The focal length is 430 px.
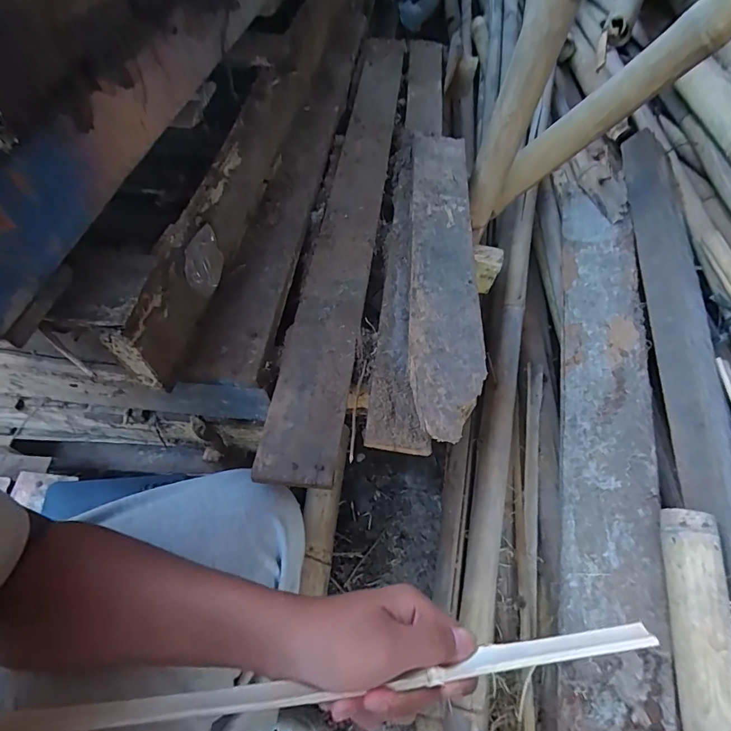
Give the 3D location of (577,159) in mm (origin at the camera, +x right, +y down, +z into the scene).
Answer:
(486, -474, 981)

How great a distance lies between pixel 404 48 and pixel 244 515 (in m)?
1.047

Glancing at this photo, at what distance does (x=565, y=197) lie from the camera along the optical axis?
889 millimetres

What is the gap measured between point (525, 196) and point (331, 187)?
41.8cm

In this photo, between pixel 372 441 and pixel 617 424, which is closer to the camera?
pixel 372 441

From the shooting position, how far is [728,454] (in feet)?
1.826

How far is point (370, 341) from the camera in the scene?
0.501 m

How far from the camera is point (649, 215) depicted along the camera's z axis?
0.753m

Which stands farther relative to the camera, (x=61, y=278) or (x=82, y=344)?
(x=82, y=344)

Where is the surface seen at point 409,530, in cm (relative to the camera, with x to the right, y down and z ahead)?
(8.6, 32.3, 83.4)

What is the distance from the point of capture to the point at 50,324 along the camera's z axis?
0.356 m

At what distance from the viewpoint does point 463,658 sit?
26.9 cm

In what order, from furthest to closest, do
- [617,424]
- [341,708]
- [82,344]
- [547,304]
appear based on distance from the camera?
1. [547,304]
2. [617,424]
3. [82,344]
4. [341,708]

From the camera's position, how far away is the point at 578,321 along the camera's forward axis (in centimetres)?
72.5

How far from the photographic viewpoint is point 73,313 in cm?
35.1

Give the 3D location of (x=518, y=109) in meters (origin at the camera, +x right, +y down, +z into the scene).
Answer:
(0.235, -0.393, 0.658)

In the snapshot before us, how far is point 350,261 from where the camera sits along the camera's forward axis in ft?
1.851

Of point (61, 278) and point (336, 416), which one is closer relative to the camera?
point (61, 278)

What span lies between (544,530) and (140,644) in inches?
22.23

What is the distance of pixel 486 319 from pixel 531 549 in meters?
0.383

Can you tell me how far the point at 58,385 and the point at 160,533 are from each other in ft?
0.858

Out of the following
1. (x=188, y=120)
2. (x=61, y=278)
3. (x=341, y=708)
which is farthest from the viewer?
(x=188, y=120)

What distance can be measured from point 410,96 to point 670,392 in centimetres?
71.4
